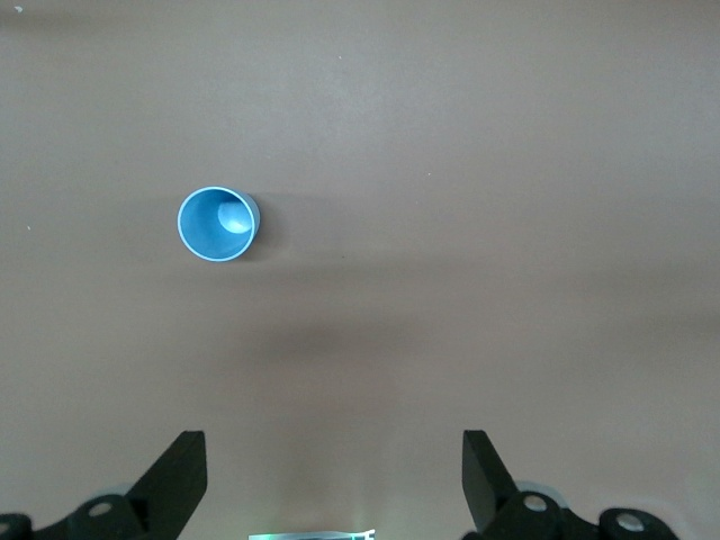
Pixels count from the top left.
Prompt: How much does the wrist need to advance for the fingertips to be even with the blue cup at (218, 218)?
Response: 392mm

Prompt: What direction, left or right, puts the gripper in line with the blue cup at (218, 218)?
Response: Left

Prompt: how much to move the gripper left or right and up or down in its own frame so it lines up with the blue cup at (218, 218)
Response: 172mm to the left and 99mm up

